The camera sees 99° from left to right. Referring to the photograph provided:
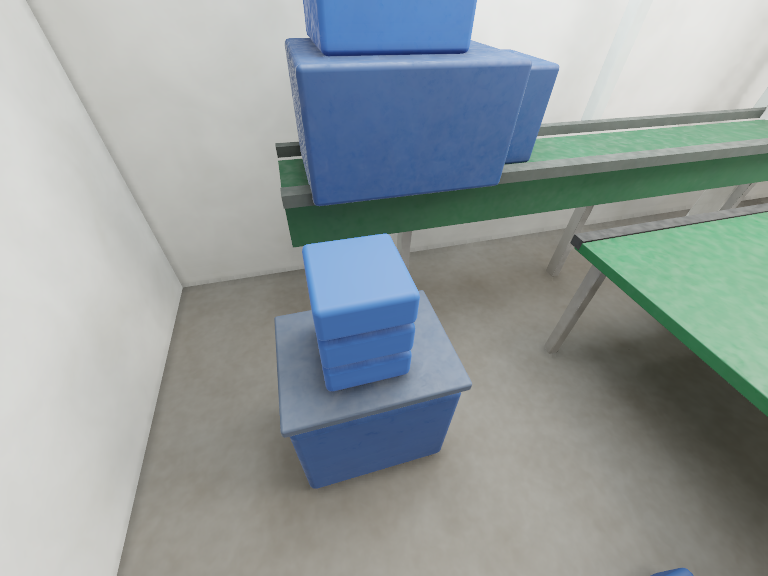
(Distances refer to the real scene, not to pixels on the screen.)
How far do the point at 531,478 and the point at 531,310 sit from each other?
1.060 metres

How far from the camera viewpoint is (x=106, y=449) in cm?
124.5

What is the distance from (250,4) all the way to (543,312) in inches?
89.03

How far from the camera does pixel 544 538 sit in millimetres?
1293

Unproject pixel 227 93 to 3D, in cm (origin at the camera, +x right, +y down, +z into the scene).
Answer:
(-75.9, -94.4, 159.8)

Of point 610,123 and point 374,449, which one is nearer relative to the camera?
point 374,449

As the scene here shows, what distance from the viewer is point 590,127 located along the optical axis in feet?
6.276

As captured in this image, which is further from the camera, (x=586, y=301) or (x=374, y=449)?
(x=586, y=301)

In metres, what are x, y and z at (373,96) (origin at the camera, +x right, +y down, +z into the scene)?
(-0.033, -0.597, 1.026)

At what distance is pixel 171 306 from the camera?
2030 millimetres

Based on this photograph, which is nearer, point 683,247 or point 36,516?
point 36,516

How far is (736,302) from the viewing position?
122.1 centimetres

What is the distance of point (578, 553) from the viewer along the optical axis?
1.262 m

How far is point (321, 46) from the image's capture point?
99.7 cm

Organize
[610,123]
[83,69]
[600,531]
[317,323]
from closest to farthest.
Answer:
[317,323], [600,531], [83,69], [610,123]

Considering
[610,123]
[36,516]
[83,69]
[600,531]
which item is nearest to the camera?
[36,516]

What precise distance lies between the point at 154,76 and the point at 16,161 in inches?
27.65

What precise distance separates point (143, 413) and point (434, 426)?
1.338 m

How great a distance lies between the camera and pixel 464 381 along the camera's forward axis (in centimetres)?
109.0

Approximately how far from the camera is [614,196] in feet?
5.921

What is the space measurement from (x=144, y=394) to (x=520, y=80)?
2.056 m

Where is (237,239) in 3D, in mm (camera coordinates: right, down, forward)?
(-948, -314, 2131)

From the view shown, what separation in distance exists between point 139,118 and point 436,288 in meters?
1.889
